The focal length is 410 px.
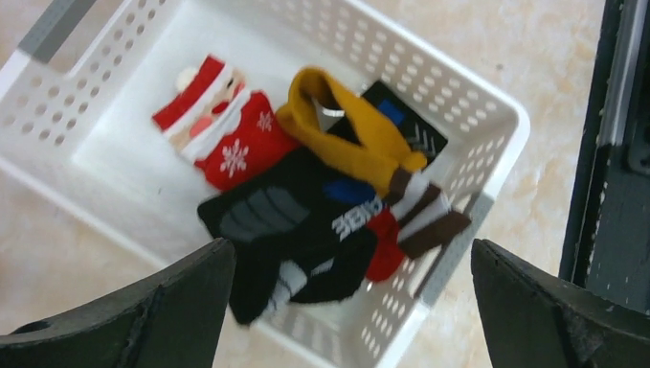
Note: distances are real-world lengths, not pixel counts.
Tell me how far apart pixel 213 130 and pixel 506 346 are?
26.9 centimetres

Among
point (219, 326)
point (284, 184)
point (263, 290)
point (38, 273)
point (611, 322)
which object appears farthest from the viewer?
point (38, 273)

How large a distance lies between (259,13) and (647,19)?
1.126 feet

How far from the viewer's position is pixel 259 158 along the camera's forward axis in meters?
0.314

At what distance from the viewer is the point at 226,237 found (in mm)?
263

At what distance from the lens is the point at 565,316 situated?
0.262 feet

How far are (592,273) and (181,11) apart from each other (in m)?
0.409

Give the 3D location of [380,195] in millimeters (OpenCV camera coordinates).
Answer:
(42, 9, 307)

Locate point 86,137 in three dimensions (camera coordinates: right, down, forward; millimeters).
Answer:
(-189, -37, 340)

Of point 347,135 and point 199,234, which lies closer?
point 347,135

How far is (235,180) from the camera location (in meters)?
0.312

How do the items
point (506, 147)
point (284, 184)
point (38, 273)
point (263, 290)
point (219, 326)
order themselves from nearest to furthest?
point (219, 326) < point (263, 290) < point (506, 147) < point (284, 184) < point (38, 273)

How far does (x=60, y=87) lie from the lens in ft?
0.970

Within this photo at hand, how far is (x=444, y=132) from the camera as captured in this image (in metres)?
0.340

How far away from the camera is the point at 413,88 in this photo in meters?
0.317

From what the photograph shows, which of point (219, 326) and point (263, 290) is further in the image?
point (263, 290)

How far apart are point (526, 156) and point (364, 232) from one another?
0.165 metres

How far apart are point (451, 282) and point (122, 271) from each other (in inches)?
10.35

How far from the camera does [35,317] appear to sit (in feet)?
1.067

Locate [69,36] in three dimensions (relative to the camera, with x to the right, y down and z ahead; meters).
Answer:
(-0.166, -0.095, 0.280)

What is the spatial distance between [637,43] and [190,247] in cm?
41.9

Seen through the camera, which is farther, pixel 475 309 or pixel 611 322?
pixel 475 309

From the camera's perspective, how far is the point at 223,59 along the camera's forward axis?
0.350m
